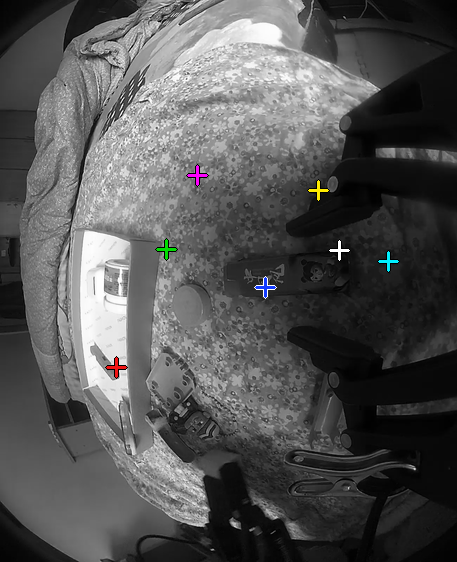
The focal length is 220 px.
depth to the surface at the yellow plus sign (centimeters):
11.2
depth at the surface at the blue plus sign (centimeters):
12.6
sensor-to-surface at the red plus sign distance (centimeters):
24.5
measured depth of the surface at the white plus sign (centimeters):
10.5
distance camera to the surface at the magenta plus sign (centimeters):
15.7
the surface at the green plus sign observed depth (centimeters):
17.8
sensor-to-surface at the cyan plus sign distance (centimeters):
9.4
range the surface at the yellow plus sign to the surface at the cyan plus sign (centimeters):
5.7
